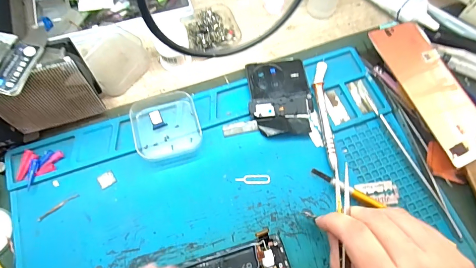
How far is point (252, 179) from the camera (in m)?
0.298
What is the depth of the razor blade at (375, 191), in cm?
29.6
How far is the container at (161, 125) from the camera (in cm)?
31.0
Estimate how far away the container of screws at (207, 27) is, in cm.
36.4
